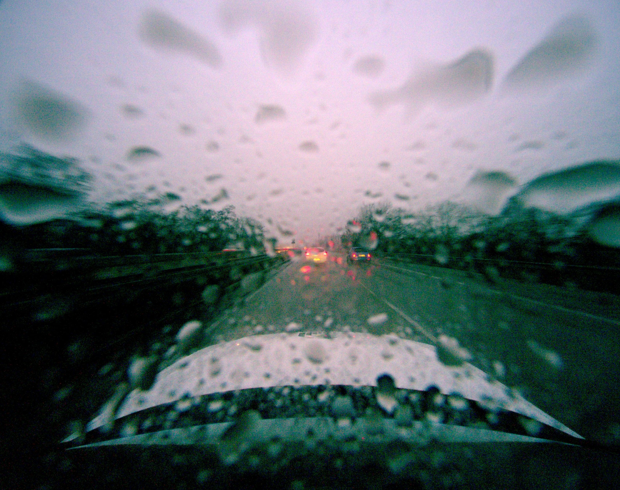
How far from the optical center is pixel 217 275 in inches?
459

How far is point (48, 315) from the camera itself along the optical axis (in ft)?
10.7

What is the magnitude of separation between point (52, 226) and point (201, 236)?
80.0 ft

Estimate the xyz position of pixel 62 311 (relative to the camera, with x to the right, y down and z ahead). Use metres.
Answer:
(-3.76, 0.99, 3.47)

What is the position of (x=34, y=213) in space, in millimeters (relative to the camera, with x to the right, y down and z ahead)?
(-21694, -2281, 17974)

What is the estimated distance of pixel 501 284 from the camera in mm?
8715

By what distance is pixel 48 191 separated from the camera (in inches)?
729

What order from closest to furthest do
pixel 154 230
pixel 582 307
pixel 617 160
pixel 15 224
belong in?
pixel 582 307 → pixel 617 160 → pixel 15 224 → pixel 154 230

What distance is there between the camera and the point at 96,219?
21.7m

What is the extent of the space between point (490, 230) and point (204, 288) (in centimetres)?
2092

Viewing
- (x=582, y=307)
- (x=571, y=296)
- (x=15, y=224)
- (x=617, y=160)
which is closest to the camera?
(x=582, y=307)

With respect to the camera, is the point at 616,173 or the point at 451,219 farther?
the point at 451,219

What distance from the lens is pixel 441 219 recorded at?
1048 inches

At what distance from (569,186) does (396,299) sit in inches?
921

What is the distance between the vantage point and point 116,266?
452 centimetres

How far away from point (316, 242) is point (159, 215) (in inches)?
1010

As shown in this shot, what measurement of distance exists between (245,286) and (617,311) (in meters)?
10.4

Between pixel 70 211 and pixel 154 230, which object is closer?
pixel 70 211

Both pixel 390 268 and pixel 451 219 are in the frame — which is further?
pixel 451 219

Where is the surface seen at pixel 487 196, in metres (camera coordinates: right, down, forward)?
(12.15, -3.28, 16.25)

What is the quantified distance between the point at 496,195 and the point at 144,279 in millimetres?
20817

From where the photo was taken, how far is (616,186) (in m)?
12.7

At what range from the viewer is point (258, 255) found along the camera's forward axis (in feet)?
57.3
